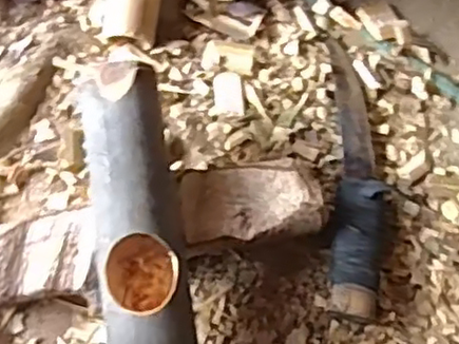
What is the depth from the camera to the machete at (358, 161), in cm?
69.3
